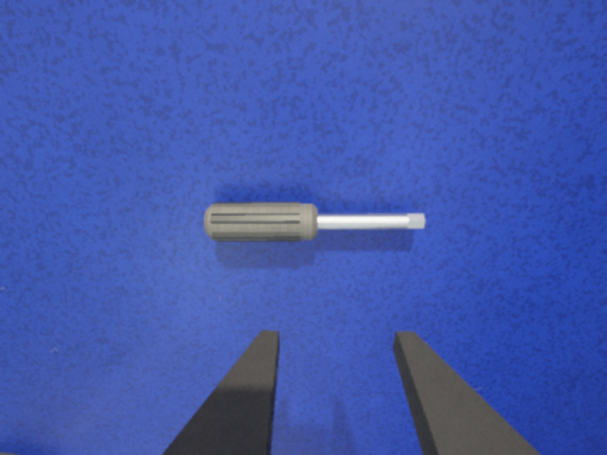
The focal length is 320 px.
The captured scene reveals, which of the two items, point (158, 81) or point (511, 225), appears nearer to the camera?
point (158, 81)

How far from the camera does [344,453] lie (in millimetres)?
320

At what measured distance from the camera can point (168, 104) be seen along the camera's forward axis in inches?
6.69

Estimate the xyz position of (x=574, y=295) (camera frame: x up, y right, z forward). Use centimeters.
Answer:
(-4.8, 19.0, 22.5)

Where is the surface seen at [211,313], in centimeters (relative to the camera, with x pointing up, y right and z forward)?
(-6.3, -6.8, 23.7)

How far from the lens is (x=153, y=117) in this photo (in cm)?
17.3

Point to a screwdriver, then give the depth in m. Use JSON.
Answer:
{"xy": [292, 222], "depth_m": 0.177}

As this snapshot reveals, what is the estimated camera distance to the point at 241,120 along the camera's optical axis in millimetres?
173

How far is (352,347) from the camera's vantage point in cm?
25.1

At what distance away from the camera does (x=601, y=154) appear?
17.9cm

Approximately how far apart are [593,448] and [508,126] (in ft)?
1.134

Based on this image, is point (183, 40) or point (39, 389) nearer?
point (183, 40)

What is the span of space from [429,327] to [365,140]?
151 millimetres

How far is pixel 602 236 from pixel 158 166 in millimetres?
276

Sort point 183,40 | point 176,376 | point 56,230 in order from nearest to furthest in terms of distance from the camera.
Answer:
point 183,40, point 56,230, point 176,376

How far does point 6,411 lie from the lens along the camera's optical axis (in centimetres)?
29.6

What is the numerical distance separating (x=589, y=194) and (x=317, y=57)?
0.583 feet

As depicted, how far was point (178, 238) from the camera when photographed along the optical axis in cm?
20.8
